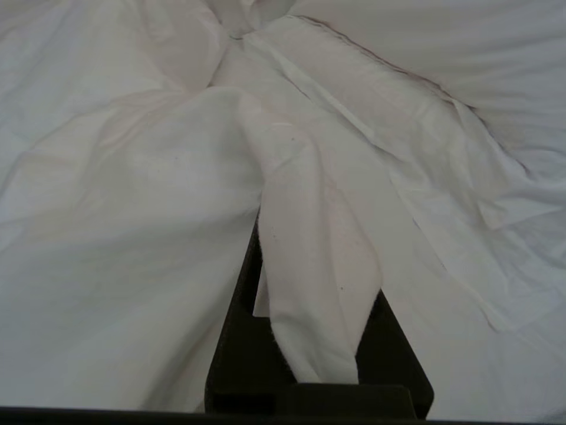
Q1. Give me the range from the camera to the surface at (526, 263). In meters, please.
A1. approximately 0.439 meters

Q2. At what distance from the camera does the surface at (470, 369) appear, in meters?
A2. approximately 0.382 meters

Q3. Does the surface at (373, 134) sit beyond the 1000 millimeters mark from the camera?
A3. no

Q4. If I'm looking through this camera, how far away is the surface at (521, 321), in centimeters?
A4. approximately 41.3 centimeters

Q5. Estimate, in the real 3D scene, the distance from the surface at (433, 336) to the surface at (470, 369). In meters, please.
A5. approximately 0.043 meters

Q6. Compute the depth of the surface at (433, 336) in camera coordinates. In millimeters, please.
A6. approximately 400 millimeters

